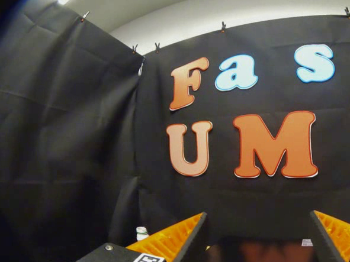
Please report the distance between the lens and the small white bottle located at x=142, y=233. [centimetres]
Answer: 55.2 cm.
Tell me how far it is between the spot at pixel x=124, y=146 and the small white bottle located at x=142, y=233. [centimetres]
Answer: 70.1 cm.
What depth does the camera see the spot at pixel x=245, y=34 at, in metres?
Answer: 0.934 m.
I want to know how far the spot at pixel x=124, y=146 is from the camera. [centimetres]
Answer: 117.6 cm.
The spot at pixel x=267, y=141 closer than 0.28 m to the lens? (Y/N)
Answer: N.
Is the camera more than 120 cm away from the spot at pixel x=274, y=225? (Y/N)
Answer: N.
